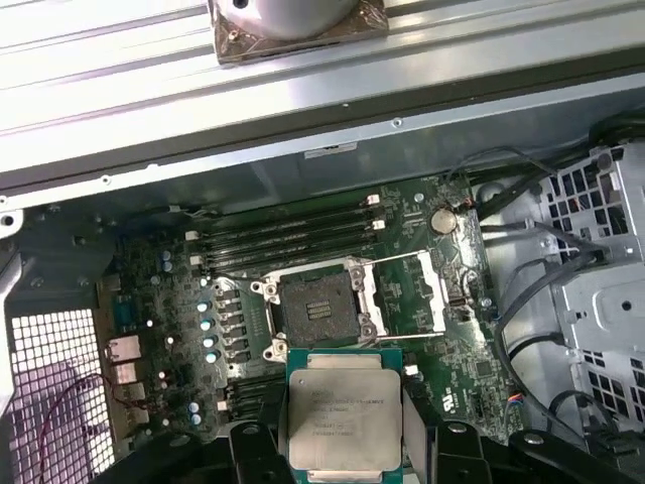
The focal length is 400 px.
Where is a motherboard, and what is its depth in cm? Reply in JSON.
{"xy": [375, 266], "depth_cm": 32.8}
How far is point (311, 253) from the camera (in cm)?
32.8
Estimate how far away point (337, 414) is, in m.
0.153
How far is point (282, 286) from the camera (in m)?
0.326
